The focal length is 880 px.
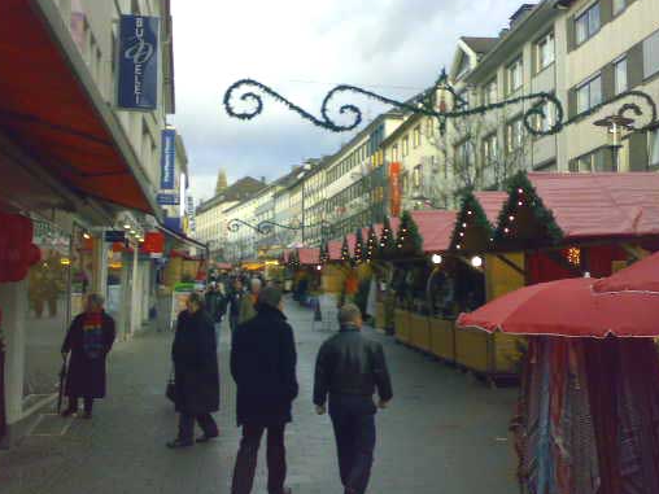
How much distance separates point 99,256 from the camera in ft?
64.1

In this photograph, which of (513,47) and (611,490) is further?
(513,47)

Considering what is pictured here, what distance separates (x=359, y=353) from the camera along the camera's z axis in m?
7.05

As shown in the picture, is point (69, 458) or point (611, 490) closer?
point (611, 490)

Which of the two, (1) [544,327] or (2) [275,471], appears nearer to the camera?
(1) [544,327]

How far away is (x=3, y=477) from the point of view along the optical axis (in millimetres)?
8395

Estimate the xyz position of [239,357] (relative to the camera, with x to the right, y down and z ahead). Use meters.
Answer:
(-0.73, 0.89, 7.14)

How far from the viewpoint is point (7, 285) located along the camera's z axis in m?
10.3

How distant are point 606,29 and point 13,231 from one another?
24582 mm

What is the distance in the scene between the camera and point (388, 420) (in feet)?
38.5

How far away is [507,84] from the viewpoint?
39.7 metres

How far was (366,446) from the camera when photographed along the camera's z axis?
6.95 meters

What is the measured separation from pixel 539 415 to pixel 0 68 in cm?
432

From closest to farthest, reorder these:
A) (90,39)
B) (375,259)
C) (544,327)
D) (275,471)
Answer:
(544,327), (275,471), (90,39), (375,259)

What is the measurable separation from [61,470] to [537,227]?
7.52 meters

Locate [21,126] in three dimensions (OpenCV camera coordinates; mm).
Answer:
(-2938, -1151, 8400)

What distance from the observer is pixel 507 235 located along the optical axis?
13.5 m

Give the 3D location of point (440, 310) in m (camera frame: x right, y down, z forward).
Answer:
(2.61, 1.50, 20.71)

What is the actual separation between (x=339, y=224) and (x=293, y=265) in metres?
19.5

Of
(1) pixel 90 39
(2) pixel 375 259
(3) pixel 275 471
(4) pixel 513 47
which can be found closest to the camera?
(3) pixel 275 471

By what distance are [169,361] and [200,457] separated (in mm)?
10454

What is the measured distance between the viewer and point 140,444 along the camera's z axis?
10.1 metres

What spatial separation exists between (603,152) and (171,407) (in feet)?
68.3
